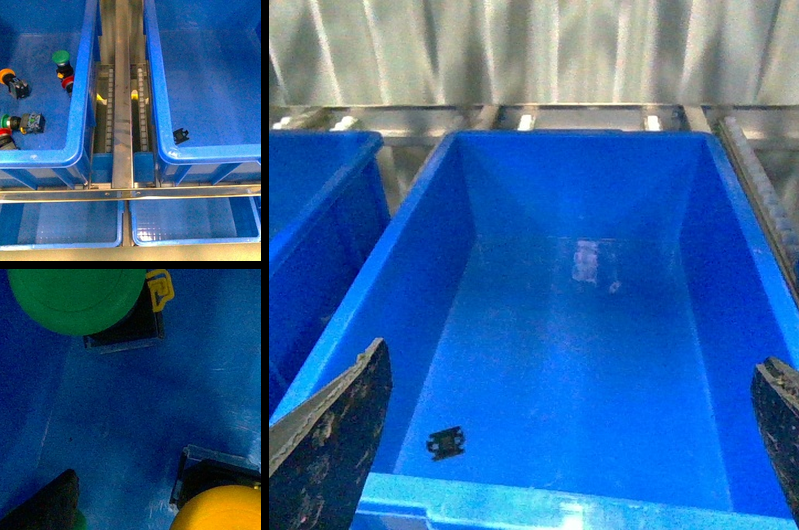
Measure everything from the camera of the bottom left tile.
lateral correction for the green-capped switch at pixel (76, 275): 36 mm left.
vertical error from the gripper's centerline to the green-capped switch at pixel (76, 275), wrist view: 59 mm up.
